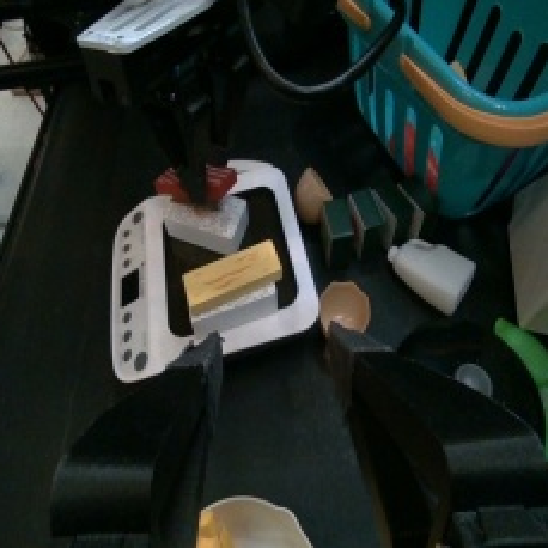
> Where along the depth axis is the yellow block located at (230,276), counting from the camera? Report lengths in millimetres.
around 296 mm
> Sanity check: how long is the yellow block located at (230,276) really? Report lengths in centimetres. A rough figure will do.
around 7 cm
